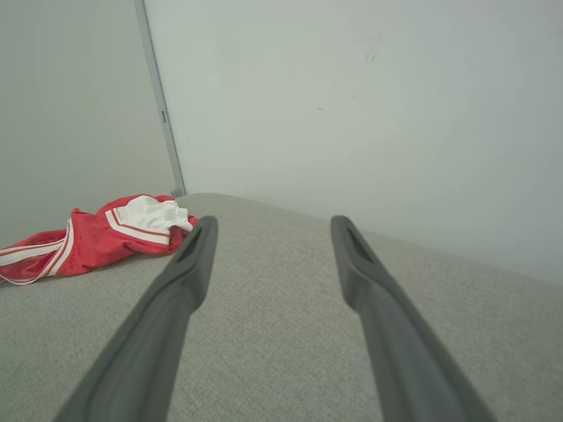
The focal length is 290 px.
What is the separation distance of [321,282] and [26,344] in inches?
12.60

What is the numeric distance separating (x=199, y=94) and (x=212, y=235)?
857mm

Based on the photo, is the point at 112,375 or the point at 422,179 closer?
the point at 112,375

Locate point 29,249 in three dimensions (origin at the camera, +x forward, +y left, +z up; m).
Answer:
(0.383, 0.359, -0.056)

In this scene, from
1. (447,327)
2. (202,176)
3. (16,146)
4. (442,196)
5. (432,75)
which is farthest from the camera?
(202,176)

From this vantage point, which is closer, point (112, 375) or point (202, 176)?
point (112, 375)

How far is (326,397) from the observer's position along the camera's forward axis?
8.24 inches

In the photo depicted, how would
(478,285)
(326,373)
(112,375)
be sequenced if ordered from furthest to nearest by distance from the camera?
(478,285) → (326,373) → (112,375)

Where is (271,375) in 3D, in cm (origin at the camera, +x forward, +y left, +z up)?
(22.7, 0.8, -13.2)

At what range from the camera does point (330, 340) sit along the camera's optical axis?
9.99 inches

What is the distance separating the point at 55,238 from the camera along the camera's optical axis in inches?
16.83

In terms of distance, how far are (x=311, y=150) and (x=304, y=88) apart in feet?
0.447

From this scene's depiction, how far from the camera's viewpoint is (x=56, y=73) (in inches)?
27.93

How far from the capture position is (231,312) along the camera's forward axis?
0.953ft

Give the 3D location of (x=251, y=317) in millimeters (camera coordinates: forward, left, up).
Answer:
(283, 30, -105)

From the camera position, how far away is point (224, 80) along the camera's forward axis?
0.758 meters

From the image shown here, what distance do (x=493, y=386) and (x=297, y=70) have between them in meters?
0.608

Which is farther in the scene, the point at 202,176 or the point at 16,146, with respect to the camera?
the point at 202,176

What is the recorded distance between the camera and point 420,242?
58.0 cm

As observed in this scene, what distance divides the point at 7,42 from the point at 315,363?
3.082 ft

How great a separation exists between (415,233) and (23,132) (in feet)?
3.178

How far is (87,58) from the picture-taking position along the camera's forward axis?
0.754 meters

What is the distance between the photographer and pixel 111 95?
2.711ft
